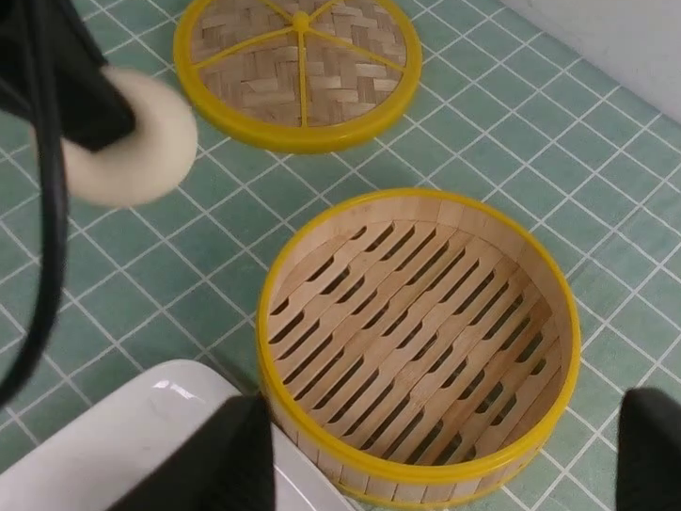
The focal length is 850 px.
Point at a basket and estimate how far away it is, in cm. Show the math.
Location: (417, 341)
Edge pixels: (307, 224), (527, 466)
Apparent span = √((527 − 307)² + (466 − 224)²) = 327 px
Actual span ≈ 22.8 cm
Distance from the camera = focal length × actual span / apparent span = 850 × 22.8 / 327 = 59.3 cm
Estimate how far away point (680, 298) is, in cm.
69.3
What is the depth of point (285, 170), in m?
0.722
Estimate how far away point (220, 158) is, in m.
0.723
